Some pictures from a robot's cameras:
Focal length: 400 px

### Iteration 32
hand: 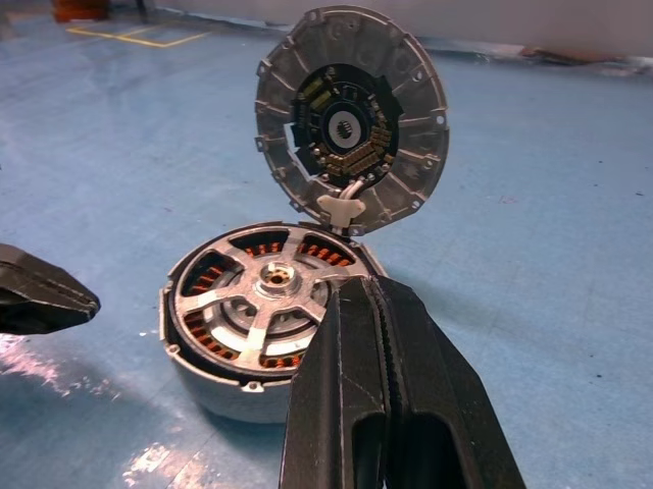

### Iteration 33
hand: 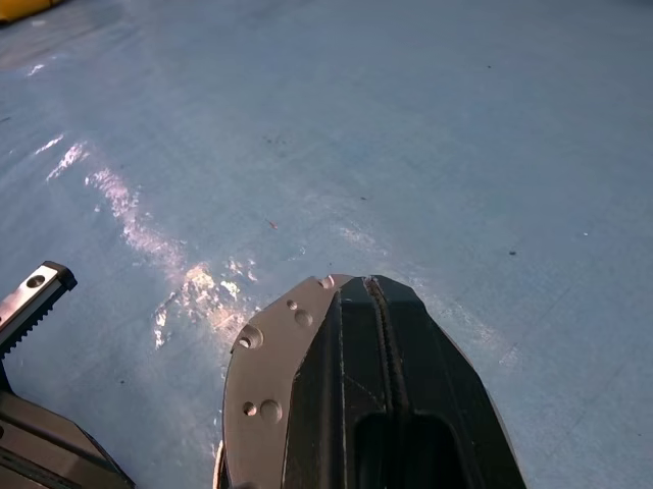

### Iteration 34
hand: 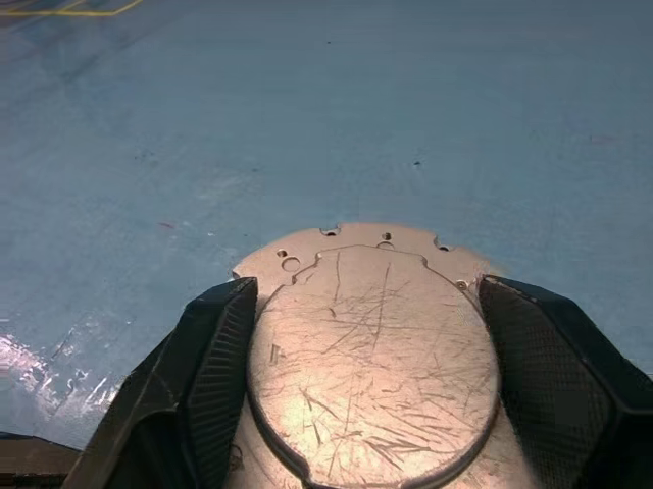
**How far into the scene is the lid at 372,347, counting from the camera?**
Approx. 91 mm.

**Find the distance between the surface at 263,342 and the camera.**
Approx. 93 mm.

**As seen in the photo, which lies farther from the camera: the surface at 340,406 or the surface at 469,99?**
The surface at 469,99.

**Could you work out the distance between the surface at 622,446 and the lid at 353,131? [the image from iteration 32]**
Approx. 167 mm.

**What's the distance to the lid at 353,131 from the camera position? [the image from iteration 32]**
Approx. 171 mm.

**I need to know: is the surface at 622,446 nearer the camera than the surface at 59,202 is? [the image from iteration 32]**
Yes.

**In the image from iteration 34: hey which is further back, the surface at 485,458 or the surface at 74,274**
The surface at 74,274.

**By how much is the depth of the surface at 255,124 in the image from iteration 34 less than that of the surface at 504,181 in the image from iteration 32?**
42 mm.

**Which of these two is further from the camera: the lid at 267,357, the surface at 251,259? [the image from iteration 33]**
The surface at 251,259.

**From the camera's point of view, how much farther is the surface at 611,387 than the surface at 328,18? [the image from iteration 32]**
Approx. 30 mm.

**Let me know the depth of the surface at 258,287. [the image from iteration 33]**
Approx. 230 mm.

